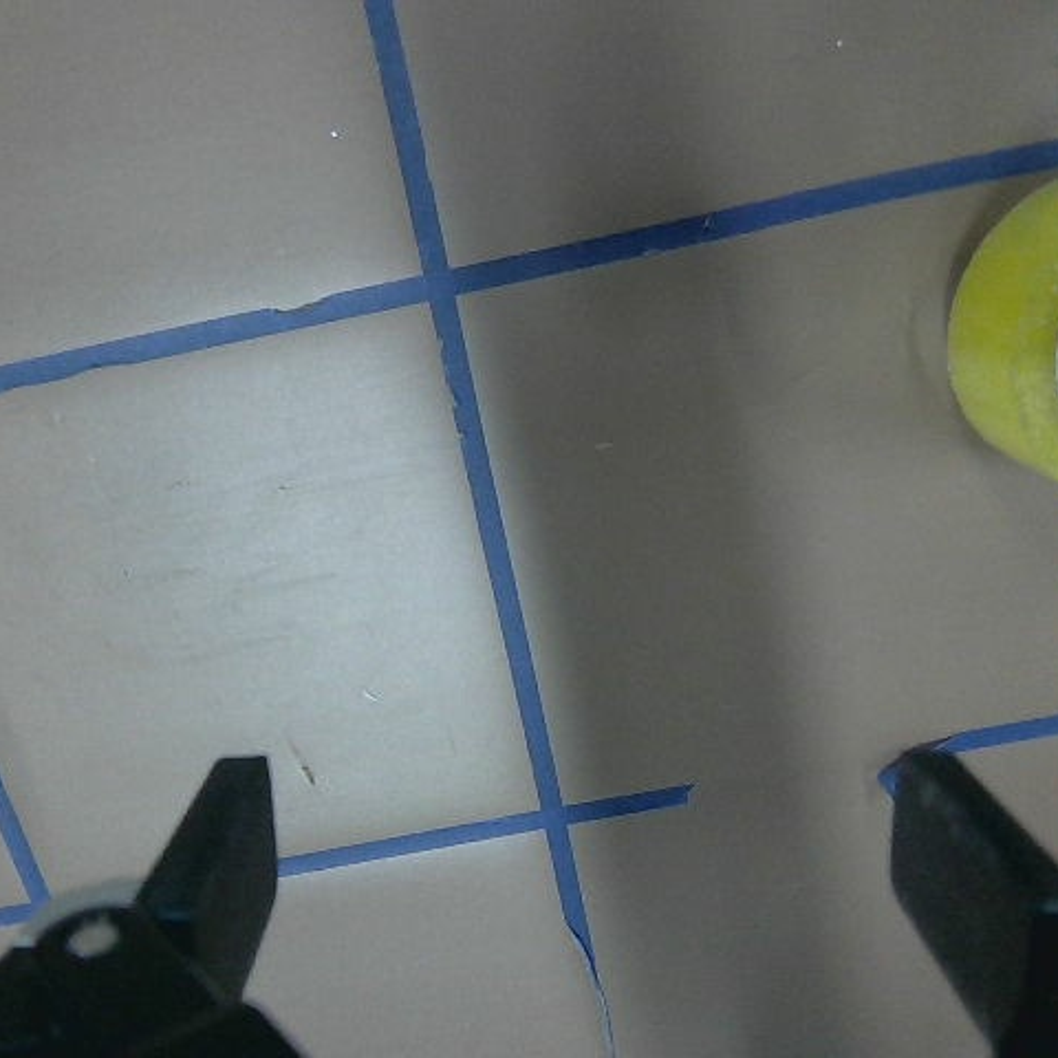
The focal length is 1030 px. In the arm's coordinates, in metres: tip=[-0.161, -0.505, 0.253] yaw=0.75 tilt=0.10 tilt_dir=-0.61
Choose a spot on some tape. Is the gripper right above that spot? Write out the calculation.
Tape: pixel (1041, 258)
Going straight down, the gripper lands at: (536, 429)
Error right in the image ≈ 0.167 m
Error up in the image ≈ 0.062 m
Image right, in the arm's axes = (cos(yaw), sin(yaw)) = (cos(0.75), sin(0.75)) = (0.732, 0.682)
Image up, in the arm's axes = (-sin(yaw), cos(yaw)) = (-0.682, 0.732)
Move = error right × image right + error up × image up = 0.167 × (0.732, 0.682) + 0.062 × (-0.682, 0.732) = (0.080, 0.159) m
New position = tip + move = (-0.161, -0.505) + (0.080, 0.159) = (-0.081, -0.346) m
Length of the move = √(0.080² + 0.159²) = 0.178 m
Lined up (within 0.02 m)? 0.178 ≥ 0.02, so no
